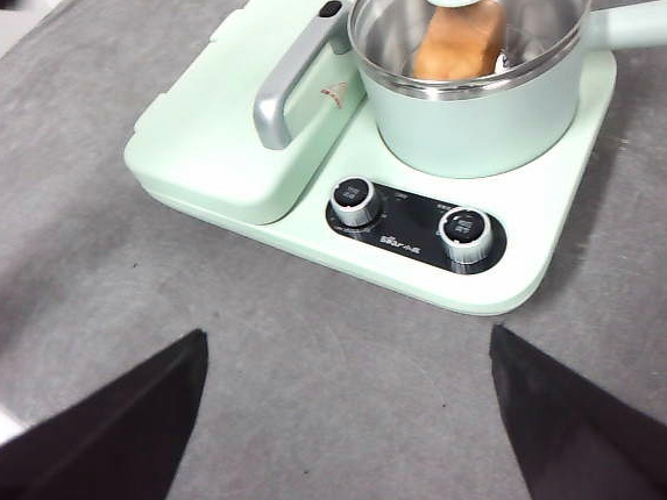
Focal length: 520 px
Quick one: depth of the orange-brown potato?
Options: 0.349 m | 0.177 m

0.349 m

How far the fingers are from the silver handle at <327, 28>?
Options: 0.034 m | 0.158 m | 0.073 m | 0.344 m

0.344 m

Sideways move to line up with the orange-brown potato, please.
Options: left 0.076 m | right 0.076 m

right 0.076 m

My hand camera: how far up or down to the orange-brown potato from my aim?
Options: up 0.057 m | down 0.057 m

up 0.057 m

